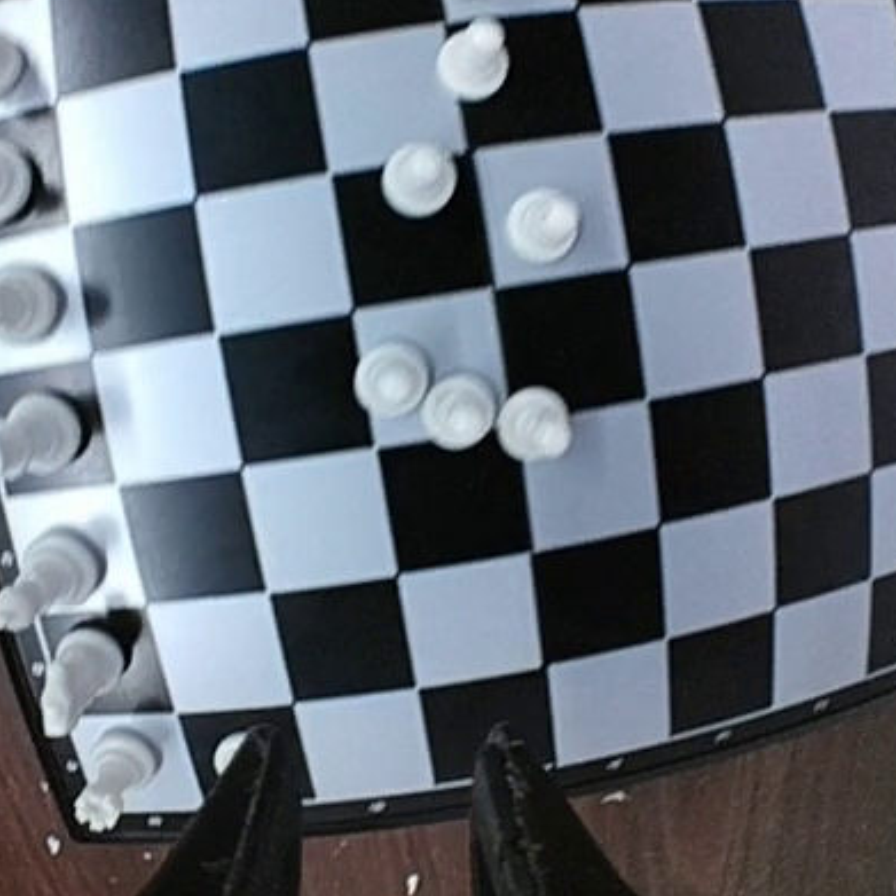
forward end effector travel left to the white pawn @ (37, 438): 8.0 centimeters
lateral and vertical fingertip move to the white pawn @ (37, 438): Left: 7.9 centimeters and up: 0.0 centimeters
